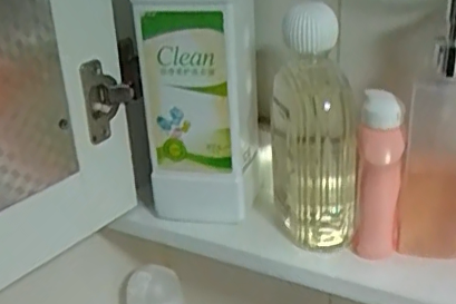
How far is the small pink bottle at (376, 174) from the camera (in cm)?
43.6
